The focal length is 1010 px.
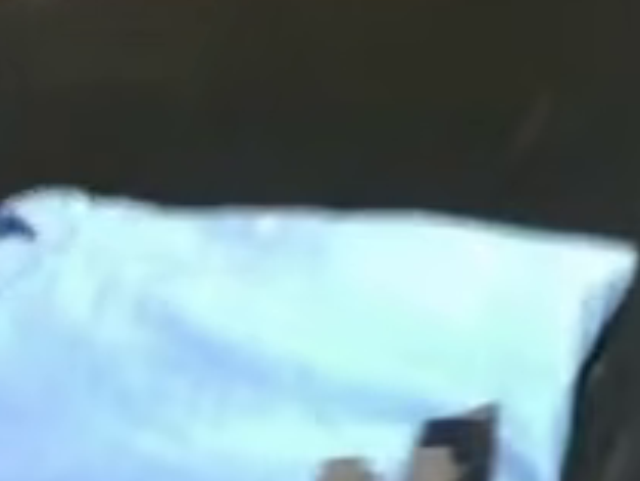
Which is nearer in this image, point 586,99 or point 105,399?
point 105,399

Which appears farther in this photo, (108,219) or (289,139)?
(289,139)

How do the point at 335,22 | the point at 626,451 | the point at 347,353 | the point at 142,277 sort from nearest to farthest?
the point at 626,451
the point at 347,353
the point at 142,277
the point at 335,22

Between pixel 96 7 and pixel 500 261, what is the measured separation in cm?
49.2

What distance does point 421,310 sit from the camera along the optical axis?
32.4cm

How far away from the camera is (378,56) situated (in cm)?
53.2

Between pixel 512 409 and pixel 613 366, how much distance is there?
1.62 inches

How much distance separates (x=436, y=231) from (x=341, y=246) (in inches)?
1.33

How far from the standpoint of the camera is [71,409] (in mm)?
346

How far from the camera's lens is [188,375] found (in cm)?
33.9

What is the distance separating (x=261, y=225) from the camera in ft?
1.31

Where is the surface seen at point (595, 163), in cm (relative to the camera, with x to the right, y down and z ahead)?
(10.8, -3.0, 38.7)

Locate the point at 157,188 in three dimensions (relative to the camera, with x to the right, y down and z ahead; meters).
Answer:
(-0.073, -0.025, 0.505)

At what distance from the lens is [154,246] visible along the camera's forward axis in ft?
1.31

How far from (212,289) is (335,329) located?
5.2 cm

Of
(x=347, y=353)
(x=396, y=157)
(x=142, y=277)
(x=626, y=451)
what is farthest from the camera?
(x=396, y=157)

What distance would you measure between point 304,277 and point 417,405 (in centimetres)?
7.5

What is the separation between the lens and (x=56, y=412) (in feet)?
1.14

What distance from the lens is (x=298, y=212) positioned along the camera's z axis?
0.44 m

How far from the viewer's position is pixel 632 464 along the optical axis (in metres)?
0.27

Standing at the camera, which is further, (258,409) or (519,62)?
(519,62)

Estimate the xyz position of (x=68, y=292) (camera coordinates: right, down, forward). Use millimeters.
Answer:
(-85, 18, 386)
